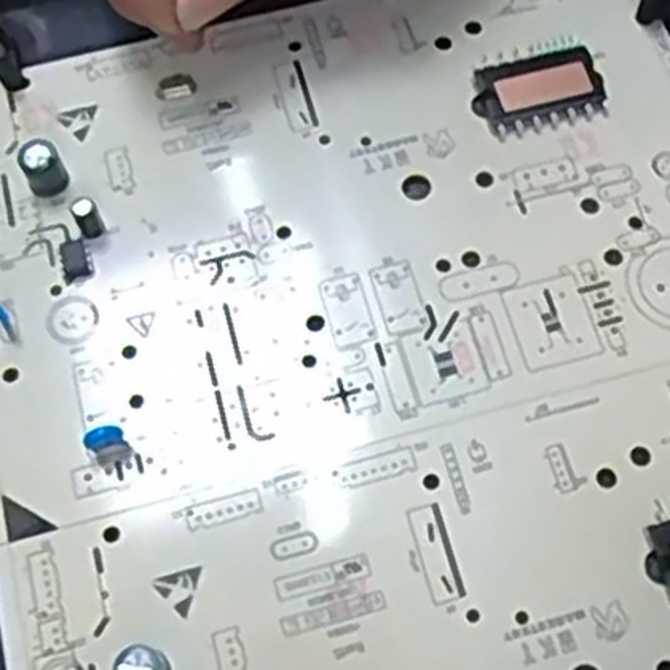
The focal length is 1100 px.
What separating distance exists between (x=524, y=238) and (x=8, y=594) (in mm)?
154

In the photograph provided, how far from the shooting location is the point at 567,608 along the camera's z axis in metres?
0.252

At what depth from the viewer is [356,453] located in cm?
26.6

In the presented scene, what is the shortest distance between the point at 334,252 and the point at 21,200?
3.35 inches

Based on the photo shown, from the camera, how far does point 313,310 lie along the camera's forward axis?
11.12 inches

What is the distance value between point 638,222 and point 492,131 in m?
0.047

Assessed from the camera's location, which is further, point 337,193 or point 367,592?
point 337,193

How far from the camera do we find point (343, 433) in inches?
10.58

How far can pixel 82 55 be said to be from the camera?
315mm

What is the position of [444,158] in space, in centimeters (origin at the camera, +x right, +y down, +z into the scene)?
(3.0, -4.8, 29.8)

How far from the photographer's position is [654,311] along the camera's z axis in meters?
0.279

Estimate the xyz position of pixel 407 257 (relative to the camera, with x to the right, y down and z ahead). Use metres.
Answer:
(0.019, -0.020, 0.286)

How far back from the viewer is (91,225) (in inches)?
11.29

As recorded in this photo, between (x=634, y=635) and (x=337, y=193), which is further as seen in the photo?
(x=337, y=193)

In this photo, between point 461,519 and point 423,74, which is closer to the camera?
point 461,519

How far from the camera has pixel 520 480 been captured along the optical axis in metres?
0.263

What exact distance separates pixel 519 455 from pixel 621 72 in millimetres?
117

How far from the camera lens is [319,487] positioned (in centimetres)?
26.4

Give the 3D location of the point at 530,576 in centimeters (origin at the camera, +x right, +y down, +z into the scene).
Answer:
(4.5, 5.6, 25.5)

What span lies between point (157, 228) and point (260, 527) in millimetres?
84

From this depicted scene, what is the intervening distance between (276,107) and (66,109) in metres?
0.059
